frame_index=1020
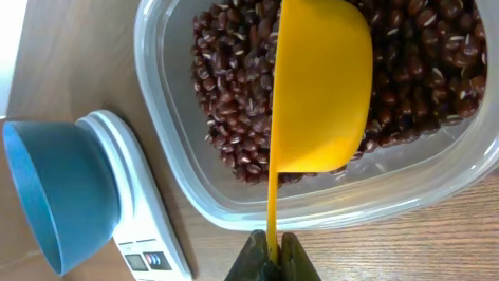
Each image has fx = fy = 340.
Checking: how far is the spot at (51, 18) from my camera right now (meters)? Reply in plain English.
The distance from the camera to the spot at (51, 18) is 0.521 metres.
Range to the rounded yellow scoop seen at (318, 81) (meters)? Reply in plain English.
From the viewpoint of this photo, the rounded yellow scoop seen at (318, 81) is 0.101 metres away.
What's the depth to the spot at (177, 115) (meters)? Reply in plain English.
The scene depth at the spot at (177, 115) is 0.182 metres.
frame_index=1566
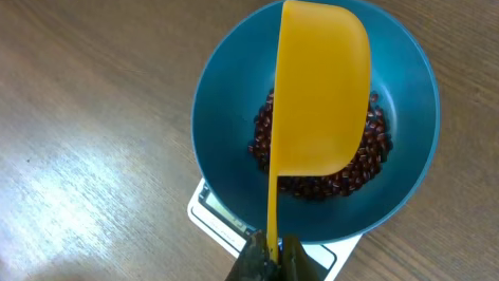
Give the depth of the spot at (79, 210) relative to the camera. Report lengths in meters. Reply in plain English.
The spot at (79, 210) appears at a camera distance of 0.433 metres.
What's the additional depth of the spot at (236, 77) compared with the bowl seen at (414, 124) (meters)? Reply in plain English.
The front-to-back separation from the bowl seen at (414, 124) back to the spot at (236, 77) is 0.054 metres.
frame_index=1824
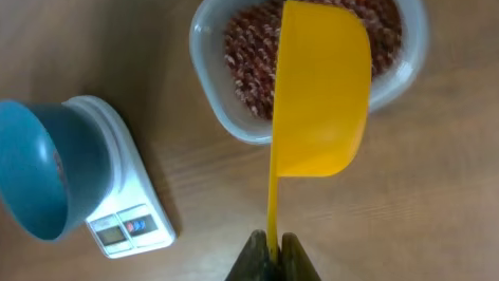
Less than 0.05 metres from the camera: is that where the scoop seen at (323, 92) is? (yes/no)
No.
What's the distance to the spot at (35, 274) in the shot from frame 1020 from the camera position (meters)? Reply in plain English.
The camera sees the spot at (35, 274) in the shot from frame 1020 at a depth of 1.040 metres.
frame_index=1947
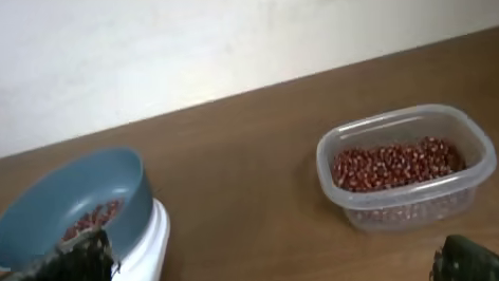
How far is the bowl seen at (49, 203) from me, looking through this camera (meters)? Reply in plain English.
The depth of the bowl seen at (49, 203) is 0.446 metres.
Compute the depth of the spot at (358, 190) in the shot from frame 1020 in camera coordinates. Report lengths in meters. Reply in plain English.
The spot at (358, 190) in the shot from frame 1020 sits 0.104 metres from the camera.
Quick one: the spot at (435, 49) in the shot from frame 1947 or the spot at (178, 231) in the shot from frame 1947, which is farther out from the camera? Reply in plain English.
For the spot at (178, 231) in the shot from frame 1947 versus the spot at (435, 49) in the shot from frame 1947, the deeper object is the spot at (435, 49) in the shot from frame 1947.
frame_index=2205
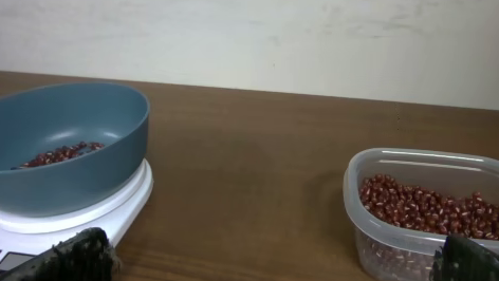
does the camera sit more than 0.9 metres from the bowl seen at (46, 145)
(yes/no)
No.
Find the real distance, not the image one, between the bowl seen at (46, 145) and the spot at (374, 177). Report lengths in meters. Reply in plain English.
distance from the bowl seen at (46, 145) to the spot at (374, 177) is roughly 0.351 metres
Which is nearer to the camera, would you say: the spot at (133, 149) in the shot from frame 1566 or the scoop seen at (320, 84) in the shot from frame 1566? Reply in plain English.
When the spot at (133, 149) in the shot from frame 1566 and the scoop seen at (320, 84) in the shot from frame 1566 are compared by distance to the camera, the closer is the scoop seen at (320, 84) in the shot from frame 1566.
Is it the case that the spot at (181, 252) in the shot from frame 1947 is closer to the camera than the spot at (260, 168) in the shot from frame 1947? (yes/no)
Yes.
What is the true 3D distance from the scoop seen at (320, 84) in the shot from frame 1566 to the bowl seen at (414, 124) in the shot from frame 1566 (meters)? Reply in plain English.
The scoop seen at (320, 84) in the shot from frame 1566 and the bowl seen at (414, 124) in the shot from frame 1566 sit about 0.155 metres from each other.
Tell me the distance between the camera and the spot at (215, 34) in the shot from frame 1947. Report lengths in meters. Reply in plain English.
The camera is separated from the spot at (215, 34) in the shot from frame 1947 by 0.618 metres.
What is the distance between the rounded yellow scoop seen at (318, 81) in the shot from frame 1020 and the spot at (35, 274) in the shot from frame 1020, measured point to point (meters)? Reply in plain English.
In the real scene, the rounded yellow scoop seen at (318, 81) in the shot from frame 1020 and the spot at (35, 274) in the shot from frame 1020 are separated by 1.194 metres, point to point.
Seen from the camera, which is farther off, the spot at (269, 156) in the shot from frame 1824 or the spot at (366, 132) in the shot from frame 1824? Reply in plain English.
Ranking the spot at (269, 156) in the shot from frame 1824 and the spot at (366, 132) in the shot from frame 1824 by depth, the farther comes out as the spot at (269, 156) in the shot from frame 1824.
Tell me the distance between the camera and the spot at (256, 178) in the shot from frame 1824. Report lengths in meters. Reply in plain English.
The range from the camera to the spot at (256, 178) in the shot from frame 1824 is 0.358 metres.
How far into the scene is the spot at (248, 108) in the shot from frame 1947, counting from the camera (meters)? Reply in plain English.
Looking through the camera, the spot at (248, 108) in the shot from frame 1947 is about 0.633 metres away.
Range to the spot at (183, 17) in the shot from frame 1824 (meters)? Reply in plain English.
The spot at (183, 17) in the shot from frame 1824 appears at a camera distance of 0.363 metres.
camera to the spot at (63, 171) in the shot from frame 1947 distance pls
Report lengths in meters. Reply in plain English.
The scene depth at the spot at (63, 171) in the shot from frame 1947 is 0.451 metres.
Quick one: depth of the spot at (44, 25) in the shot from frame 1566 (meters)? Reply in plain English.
The estimated depth of the spot at (44, 25) in the shot from frame 1566 from the camera is 0.496 metres.
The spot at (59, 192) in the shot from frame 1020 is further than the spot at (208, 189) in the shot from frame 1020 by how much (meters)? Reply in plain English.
With the spot at (208, 189) in the shot from frame 1020 set to zero depth, the spot at (59, 192) in the shot from frame 1020 sits at 0.147 metres.
